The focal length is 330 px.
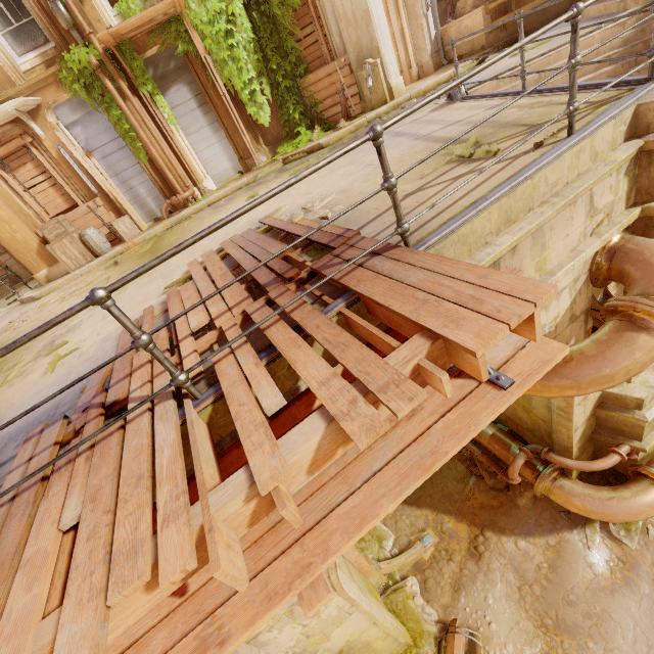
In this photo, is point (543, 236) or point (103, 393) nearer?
point (103, 393)

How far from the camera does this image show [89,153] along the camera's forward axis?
33.9 feet

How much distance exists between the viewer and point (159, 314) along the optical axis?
421 centimetres

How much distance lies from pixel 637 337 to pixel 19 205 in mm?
14962

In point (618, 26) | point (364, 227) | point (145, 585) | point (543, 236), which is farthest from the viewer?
point (618, 26)

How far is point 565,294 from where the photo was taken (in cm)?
367

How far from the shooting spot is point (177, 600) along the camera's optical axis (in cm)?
202

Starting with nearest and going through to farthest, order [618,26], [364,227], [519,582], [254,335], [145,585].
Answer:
[145,585] < [254,335] < [364,227] < [519,582] < [618,26]

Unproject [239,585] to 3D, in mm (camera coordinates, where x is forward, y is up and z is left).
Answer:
(1401, -1106, 374)

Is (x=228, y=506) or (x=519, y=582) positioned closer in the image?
(x=228, y=506)

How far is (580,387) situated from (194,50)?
12824 mm

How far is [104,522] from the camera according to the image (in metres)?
1.71

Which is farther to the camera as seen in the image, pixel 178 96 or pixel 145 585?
pixel 178 96

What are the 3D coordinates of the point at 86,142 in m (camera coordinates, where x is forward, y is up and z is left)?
(10.23, 5.77, 7.53)

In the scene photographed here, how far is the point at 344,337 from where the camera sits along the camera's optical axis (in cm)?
207

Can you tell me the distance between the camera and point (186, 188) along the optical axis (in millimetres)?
11195

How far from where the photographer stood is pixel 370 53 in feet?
31.7

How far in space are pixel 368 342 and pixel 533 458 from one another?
5631 mm

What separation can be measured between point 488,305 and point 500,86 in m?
8.37

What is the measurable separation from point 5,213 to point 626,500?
54.2 ft

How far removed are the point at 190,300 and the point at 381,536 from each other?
259 inches

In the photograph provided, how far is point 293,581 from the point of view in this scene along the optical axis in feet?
6.02

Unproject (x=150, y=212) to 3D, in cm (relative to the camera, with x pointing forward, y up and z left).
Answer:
(1160, 408, 625)
